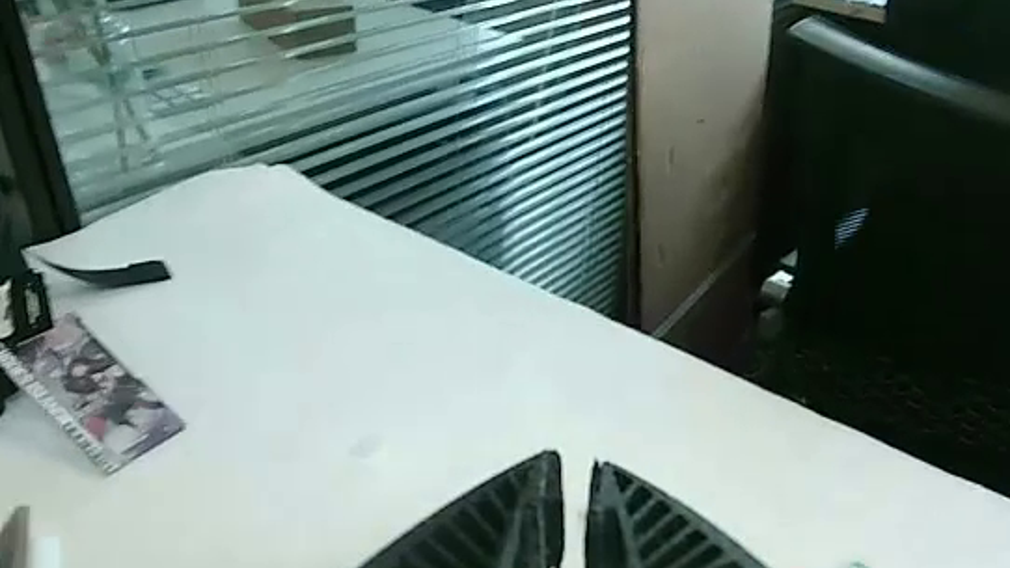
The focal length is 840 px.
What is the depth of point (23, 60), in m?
0.586
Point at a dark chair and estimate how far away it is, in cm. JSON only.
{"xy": [1007, 270], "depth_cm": 60.8}
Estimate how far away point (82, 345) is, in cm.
47.3
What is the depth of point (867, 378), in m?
0.754
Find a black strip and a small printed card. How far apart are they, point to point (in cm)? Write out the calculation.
Black strip: pixel (112, 274), depth ≈ 55.6 cm
Small printed card: pixel (94, 406), depth ≈ 45.3 cm
Offset across the image ≈ 9.4 cm
Depth offset = 55.6 − 45.3 = 10.3 cm
Total distance = √(offset across the image² + depth offset²) = √(9.4² + 10.3²) = 13.9 cm
